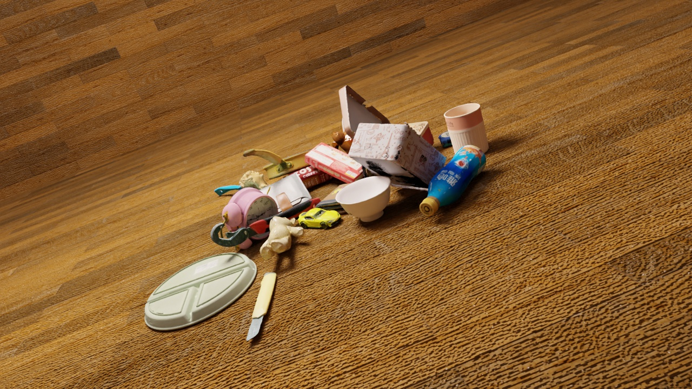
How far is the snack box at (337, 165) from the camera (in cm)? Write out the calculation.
Opposite edges: (309, 151), (362, 177)
True span parallel to the image plane ~ 15.1 cm
Span in the image = sqrt((362 - 309)**2 + (177 - 151)**2) = 59 px
Focal length ~ 500 px
Distance = focal length * true span / span in the image = 500 * 15.1 / 59 = 128.0 cm
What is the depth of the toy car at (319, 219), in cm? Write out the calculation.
Opposite edges: (298, 217), (341, 218)
True span parallel to the image plane ~ 9.3 cm
Span in the image = sqrt((341 - 298)**2 + (218 - 217)**2) = 43 px
Distance = focal length * true span / span in the image = 500 * 9.3 / 43 = 108.1 cm
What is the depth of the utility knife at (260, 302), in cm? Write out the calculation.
Opposite edges: (271, 272), (252, 338)
True span parallel to the image plane ~ 11.9 cm
Span in the image = sqrt((271 - 252)**2 + (338 - 272)**2) = 69 px
Distance = focal length * true span / span in the image = 500 * 11.9 / 69 = 86.2 cm
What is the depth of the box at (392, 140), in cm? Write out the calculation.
Opposite edges: (339, 95), (445, 162)
True span parallel to the image plane ~ 26.7 cm
Span in the image = sqrt((445 - 339)**2 + (162 - 95)**2) = 125 px
Distance = focal length * true span / span in the image = 500 * 26.7 / 125 = 106.8 cm
